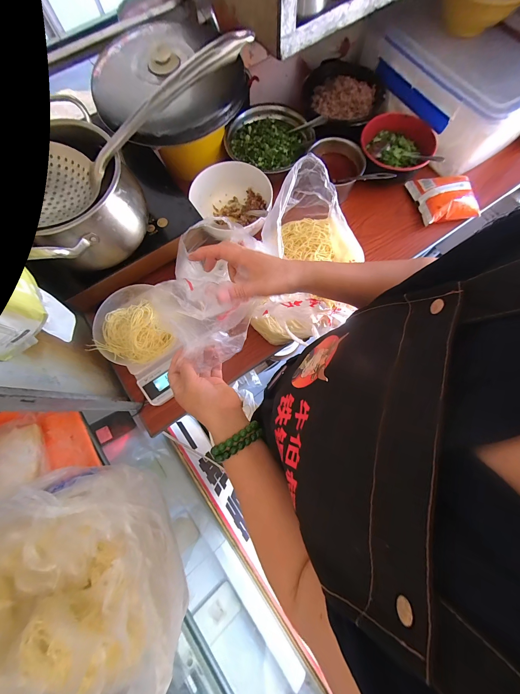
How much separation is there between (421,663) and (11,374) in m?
0.442

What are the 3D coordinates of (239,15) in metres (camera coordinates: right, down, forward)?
(-0.036, -0.585, 0.442)

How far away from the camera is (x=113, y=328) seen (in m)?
0.478

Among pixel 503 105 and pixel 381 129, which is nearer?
pixel 503 105

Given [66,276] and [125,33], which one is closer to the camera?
[66,276]

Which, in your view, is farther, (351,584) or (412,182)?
(412,182)

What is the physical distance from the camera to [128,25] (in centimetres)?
54.8

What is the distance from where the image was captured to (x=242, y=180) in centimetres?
59.4

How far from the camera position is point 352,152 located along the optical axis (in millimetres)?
600

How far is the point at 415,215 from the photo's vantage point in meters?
0.624

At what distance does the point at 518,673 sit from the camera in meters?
0.107

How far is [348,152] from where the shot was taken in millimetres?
602

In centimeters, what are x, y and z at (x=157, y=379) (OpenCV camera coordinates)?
(-20.8, 6.5, 50.6)

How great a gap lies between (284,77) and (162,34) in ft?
1.341

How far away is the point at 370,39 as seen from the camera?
0.584m

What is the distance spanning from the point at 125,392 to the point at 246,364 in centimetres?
25.7

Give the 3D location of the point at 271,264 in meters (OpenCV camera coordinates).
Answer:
(0.015, -0.110, 0.336)

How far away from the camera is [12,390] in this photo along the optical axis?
288 millimetres

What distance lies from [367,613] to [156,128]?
715 mm

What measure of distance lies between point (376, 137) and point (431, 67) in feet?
0.473

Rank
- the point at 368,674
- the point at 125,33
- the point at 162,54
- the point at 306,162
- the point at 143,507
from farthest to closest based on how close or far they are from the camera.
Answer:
the point at 125,33
the point at 162,54
the point at 306,162
the point at 143,507
the point at 368,674

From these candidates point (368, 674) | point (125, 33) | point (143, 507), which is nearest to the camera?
point (368, 674)

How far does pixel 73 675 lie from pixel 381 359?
490 millimetres
